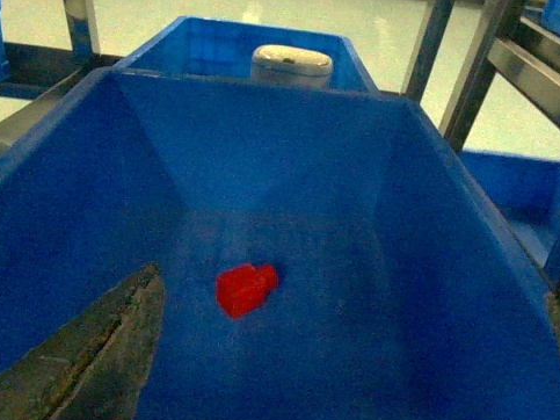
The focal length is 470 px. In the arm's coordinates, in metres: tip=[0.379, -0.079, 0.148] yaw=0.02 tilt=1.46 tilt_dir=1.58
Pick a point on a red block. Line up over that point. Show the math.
Red block: at (246, 289)
Spot straight below the gripper: below the image
Gap right in the image ≈ -0.039 m
Gap up in the image ≈ 0.217 m
Image right, in the arm's axes = (cos(yaw), sin(yaw)) = (cos(0.02), sin(0.02)) = (1.000, 0.020)
Image up, in the arm's axes = (-sin(yaw), cos(yaw)) = (-0.020, 1.000)
Move = gap right × image right + gap up × image up = -0.039 × (1.000, 0.020) + 0.217 × (-0.020, 1.000) = (-0.043, 0.216) m
New position = tip + move = (0.379, -0.079) + (-0.043, 0.216) = (0.336, 0.137) m
Distance to move = √((-0.043)² + 0.216²) = 0.220 m
Already lined up (within 0.02 m)? 0.220 ≥ 0.02, so no
